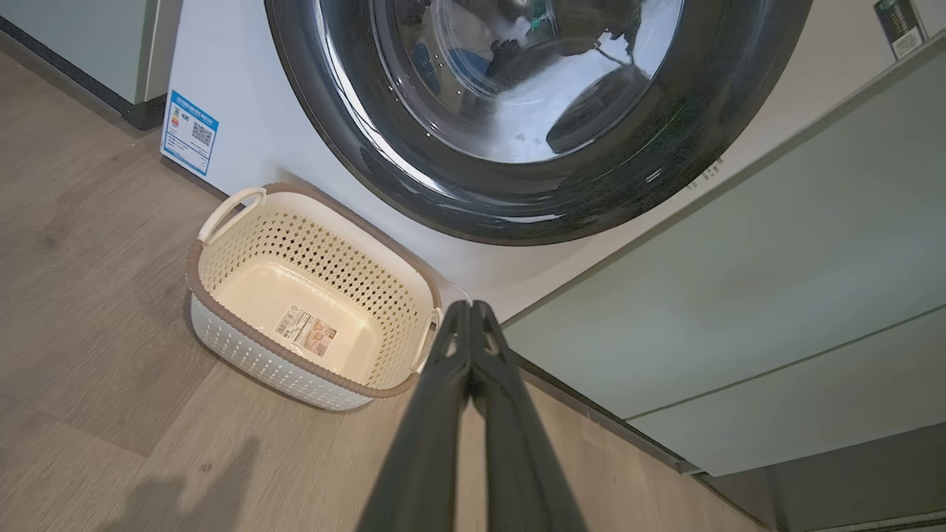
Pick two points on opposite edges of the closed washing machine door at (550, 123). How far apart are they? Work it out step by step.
True span ≈ 45.2 cm
Edges: (311, 123), (749, 123)
Span in pixels = 749 − 311 = 438 px
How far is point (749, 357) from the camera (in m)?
0.604
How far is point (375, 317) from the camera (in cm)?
60.6
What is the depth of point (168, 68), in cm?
43.3
